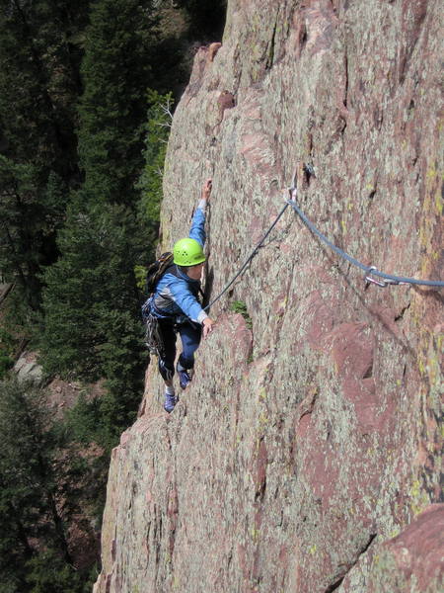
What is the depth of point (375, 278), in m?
4.980
